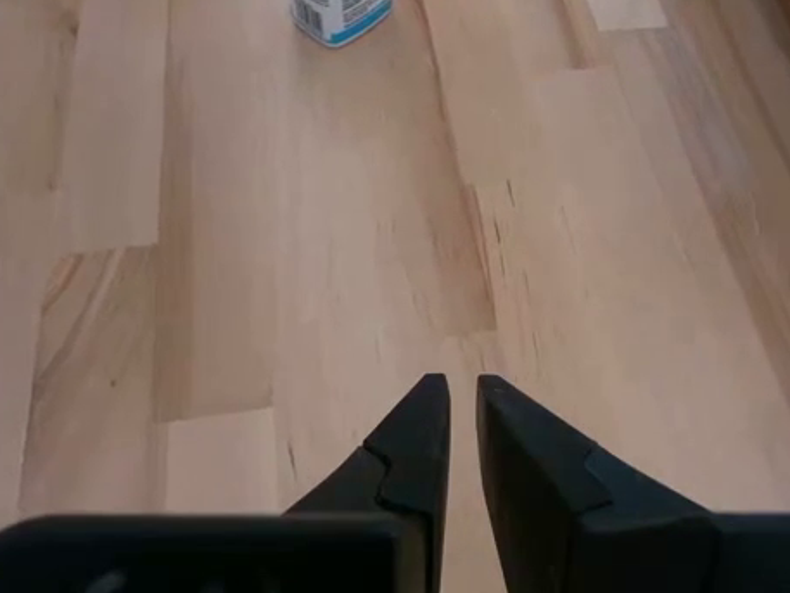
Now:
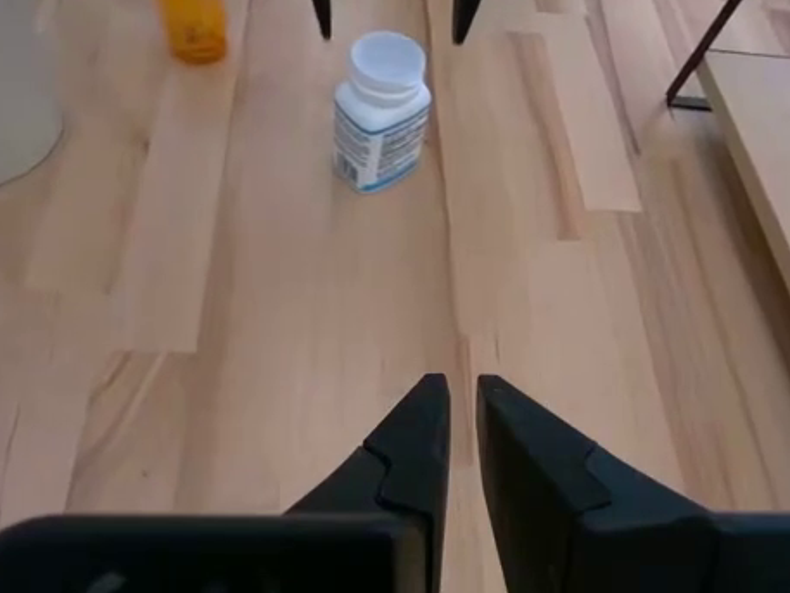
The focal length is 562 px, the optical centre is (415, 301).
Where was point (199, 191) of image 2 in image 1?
[141, 69]
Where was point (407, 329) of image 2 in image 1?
[401, 189]
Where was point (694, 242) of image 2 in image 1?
[736, 52]
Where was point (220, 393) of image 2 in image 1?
[190, 285]
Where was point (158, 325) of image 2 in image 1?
[111, 221]
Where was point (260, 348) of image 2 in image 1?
[231, 230]
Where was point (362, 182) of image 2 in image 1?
[328, 31]
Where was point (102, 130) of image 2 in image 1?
[22, 18]
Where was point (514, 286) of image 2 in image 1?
[523, 126]
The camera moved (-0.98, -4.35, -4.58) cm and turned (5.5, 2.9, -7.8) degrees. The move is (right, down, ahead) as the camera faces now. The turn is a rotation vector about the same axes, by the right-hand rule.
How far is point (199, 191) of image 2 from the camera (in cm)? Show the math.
Match in image 1: (141, 69)
Lens distortion: small
Without the rotation = (141, 69) rotated by (-5.5, -2.9, 7.8) degrees = (146, 89)
Disparity in y = 89 − 191 = -102 px
Pixels from centre = 89 − 301 = -212 px
Depth = (focal length × move down − pixels from centre × move ahead) ÷ disparity = (562 × (-4.35) − (-212) × (-4.58)) ÷ (-102) = (-2444.7 − 970.96) ÷ (-102) = -3415.66 ÷ (-102) = 33.5 cm
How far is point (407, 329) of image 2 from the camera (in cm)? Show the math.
Match in image 1: (401, 189)
Lens distortion: small
Without the rotation = (401, 189) rotated by (-5.5, -2.9, 7.8) degrees = (384, 241)
Disparity in y = 241 − 329 = -88 px
Pixels from centre = 241 − 301 = -60 px
Depth = (focal length × move down − pixels from centre × move ahead) ÷ disparity = (562 × (-4.35) − (-60) × (-4.58)) ÷ (-88) = (-2444.7 − 274.8) ÷ (-88) = -2719.5 ÷ (-88) = 30.9 cm
